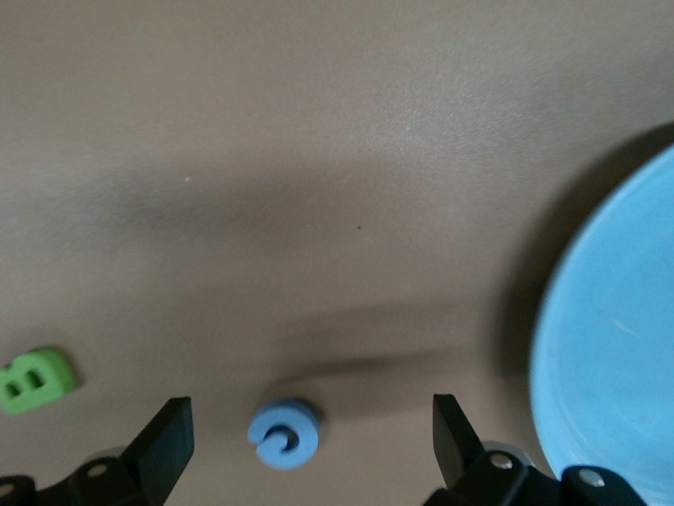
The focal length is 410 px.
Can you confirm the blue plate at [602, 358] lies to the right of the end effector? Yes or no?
Yes.
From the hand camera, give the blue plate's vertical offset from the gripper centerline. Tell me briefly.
Roughly 0.012 m up.
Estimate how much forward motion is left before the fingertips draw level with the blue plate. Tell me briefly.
That'd be 0.014 m.
